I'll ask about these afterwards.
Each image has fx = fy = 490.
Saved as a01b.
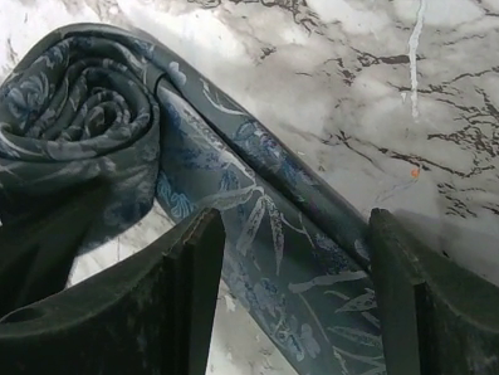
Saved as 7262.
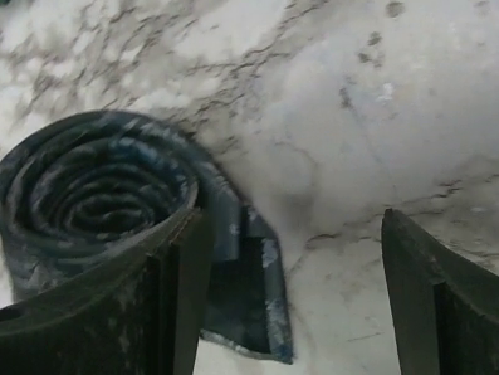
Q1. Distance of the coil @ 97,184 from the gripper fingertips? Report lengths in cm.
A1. 11.1

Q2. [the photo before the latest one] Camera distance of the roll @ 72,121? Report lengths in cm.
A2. 19.4

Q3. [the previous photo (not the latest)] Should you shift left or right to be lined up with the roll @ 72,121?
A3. left

